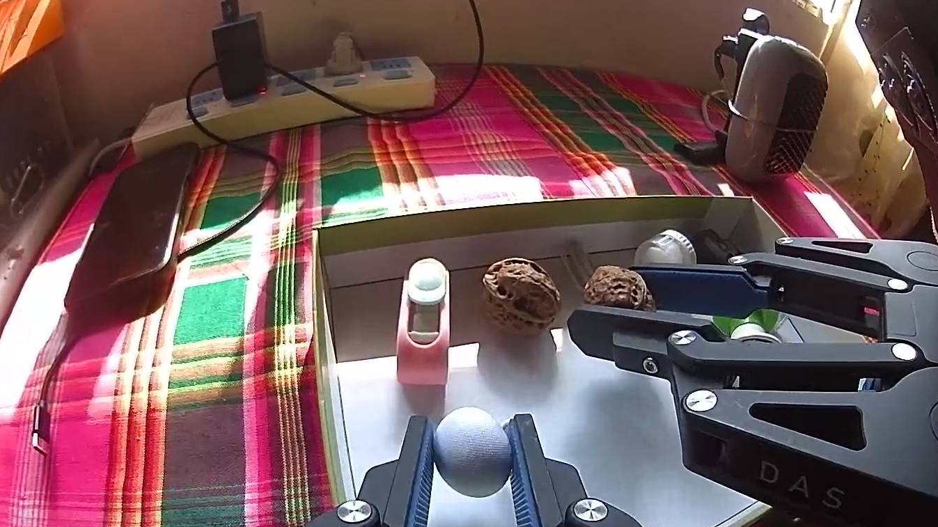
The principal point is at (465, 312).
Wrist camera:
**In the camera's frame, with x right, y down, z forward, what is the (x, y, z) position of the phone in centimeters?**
(-19.7, -5.6, 19.3)

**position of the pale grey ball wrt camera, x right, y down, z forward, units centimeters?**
(0.1, 3.7, 10.9)

